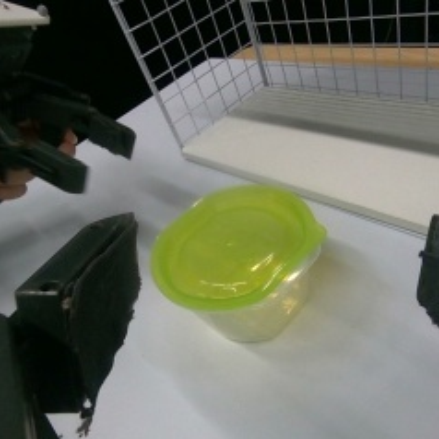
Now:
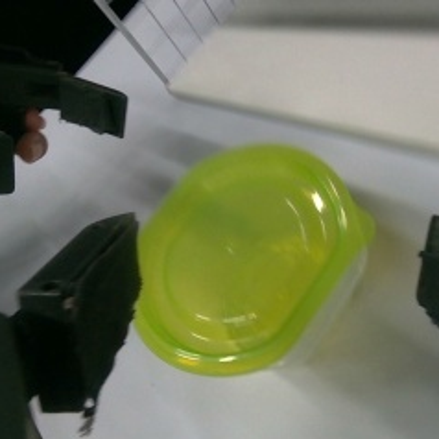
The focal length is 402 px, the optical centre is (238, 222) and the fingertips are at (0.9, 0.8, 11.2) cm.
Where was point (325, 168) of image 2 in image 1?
[303, 203]
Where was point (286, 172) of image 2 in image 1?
[275, 204]
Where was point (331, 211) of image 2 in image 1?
[301, 226]
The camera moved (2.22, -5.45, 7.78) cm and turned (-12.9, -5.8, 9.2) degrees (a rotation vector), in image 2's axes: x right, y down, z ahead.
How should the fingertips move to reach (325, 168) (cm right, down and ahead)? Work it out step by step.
Match in image 1: (303, 203)
Lens distortion: small
Corrected for the turn = (303, 203) rotated by (12.9, 5.8, -9.2) degrees = (337, 94)
Disparity in y = 94 − 168 = -74 px
Pixels from centre = 94 − 222 = -128 px
Depth = (focal length × move down − pixels from centre × move ahead) / disparity = (402 × (-5.45) − (-128) × 7.78) / (-74) = (-2190.9 − (-995.84)) / (-74) = -1195.06 / (-74) = 16.1 cm
Right of the camera = (x − centre x) × depth / focal length = (325 − 238) × 16.1 / 402 = 3.5 cm
Down from the camera = (y − centre y) × depth / focal length = (168 − 222) × 16.1 / 402 = -2.2 cm
From the fingertips = (right, down, depth) − fingertips = (3.5, -2.2, 16.1) − (0.9, 0.8, 11.2) = (2.6, -3.0, 4.9) cm
Is that point where the fingertips would close? no
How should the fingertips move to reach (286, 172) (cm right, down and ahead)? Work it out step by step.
Match in image 1: (275, 204)
Lens distortion: small
Corrected for the turn = (275, 204) rotated by (12.9, 5.8, -9.2) degrees = (308, 101)
Disparity in y = 101 − 172 = -71 px
Pixels from centre = 101 − 222 = -121 px
Depth = (focal length × move down − pixels from centre × move ahead) / disparity = (402 × (-5.45) − (-121) × 7.78) / (-71) = (-2190.9 − (-941.38)) / (-71) = -1249.52 / (-71) = 17.6 cm
Right of the camera = (x − centre x) × depth / focal length = (286 − 238) × 17.6 / 402 = 2.1 cm
Down from the camera = (y − centre y) × depth / focal length = (172 − 222) × 17.6 / 402 = -2.2 cm
From the fingertips = (right, down, depth) − fingertips = (2.1, -2.2, 17.6) − (0.9, 0.8, 11.2) = (1.2, -3.0, 6.4) cm
Is that point where the fingertips would close? no
